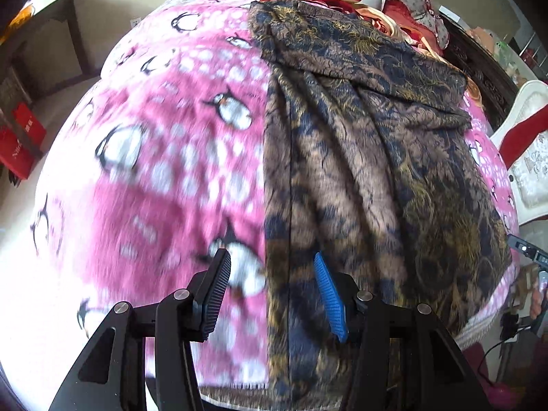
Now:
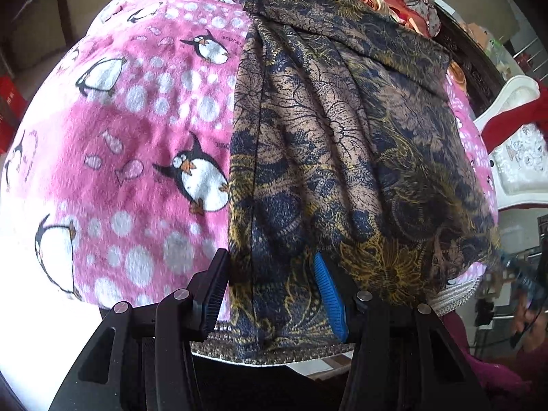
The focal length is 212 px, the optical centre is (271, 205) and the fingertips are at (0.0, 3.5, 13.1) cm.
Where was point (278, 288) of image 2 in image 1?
[311, 358]
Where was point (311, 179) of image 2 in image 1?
[341, 255]
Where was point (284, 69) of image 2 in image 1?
[310, 133]
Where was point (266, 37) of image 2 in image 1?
[288, 93]
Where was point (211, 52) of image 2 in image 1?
[233, 114]
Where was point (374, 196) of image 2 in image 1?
[400, 263]
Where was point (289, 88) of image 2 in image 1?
[317, 156]
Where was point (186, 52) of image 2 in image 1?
[207, 117]
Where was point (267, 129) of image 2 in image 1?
[299, 209]
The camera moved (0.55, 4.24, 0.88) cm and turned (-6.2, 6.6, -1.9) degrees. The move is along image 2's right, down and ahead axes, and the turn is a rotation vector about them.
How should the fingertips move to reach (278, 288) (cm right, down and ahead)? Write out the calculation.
Match in image 1: (311, 358)
Lens distortion: too large to triangulate
Depth: about 12.0 cm
Right of the camera: about 0.4 cm
Down from the camera: about 4.9 cm
Offset = (right, down, depth) - fingertips = (0.4, 4.9, 12.0) - (0.0, 3.5, 13.1) = (0.4, 1.4, -1.1) cm
Would closing now pinch that exact spot? maybe
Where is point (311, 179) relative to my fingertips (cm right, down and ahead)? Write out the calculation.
Match in image 1: (341, 255)
Lens distortion: small
With the camera's turn undone = (341, 255) rotated by (6.2, -6.6, 1.9) degrees = (312, 232)
Parallax in y = 232 - 179 = 53 px
Pixels from centre = 232 - 205 = 27 px
Depth = (focal length * move down - pixels from centre * move ahead) / parallax = (212 * 4.24 - 27 * 0.88) / 53 = (898.88 - 23.76) / 53 = 875.12 / 53 = 16.5 cm
Right of the camera = (x - centre x) * depth / focal length = (311 - 271) * 16.5 / 212 = 3.1 cm
Down from the camera = (y - centre y) * depth / focal length = (179 - 205) * 16.5 / 212 = -2.0 cm
Offset = (right, down, depth) - fingertips = (3.1, -2.0, 16.5) - (0.0, 3.5, 13.1) = (3.1, -5.5, 3.4) cm
Would closing now pinch that exact spot? no
